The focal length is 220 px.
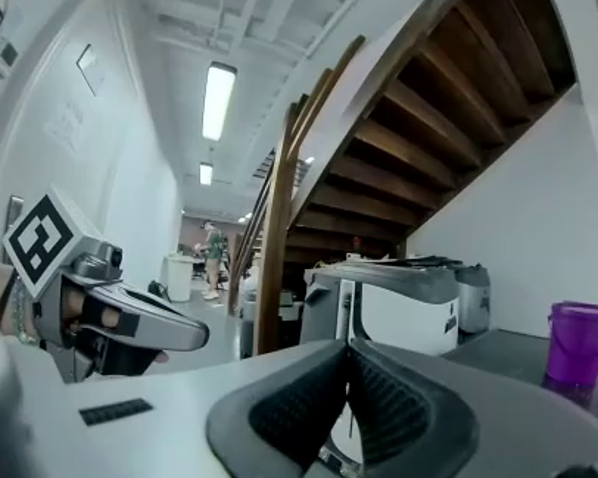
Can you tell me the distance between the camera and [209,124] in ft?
6.805

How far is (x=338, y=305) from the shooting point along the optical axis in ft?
2.937

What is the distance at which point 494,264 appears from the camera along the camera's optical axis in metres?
1.255

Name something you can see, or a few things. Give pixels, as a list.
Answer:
- cup [578, 343]

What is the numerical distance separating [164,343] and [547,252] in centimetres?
190.3

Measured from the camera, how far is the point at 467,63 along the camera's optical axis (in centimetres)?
79.3

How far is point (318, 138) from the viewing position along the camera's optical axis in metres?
1.654

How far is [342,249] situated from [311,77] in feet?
4.971

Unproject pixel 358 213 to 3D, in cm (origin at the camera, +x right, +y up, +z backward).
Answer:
(47.2, 20.2, -172.4)

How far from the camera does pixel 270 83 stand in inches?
70.15

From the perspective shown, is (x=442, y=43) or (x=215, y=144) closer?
(x=442, y=43)

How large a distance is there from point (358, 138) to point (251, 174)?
296.8 cm

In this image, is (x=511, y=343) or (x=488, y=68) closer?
(x=511, y=343)

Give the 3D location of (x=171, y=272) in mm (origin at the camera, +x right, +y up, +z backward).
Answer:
(-2336, -610, -3974)

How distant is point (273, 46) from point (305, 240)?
58.57 inches

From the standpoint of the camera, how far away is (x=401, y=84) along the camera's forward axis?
0.957m

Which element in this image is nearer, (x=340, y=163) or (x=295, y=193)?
(x=340, y=163)

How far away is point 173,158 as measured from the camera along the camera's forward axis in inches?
124.06
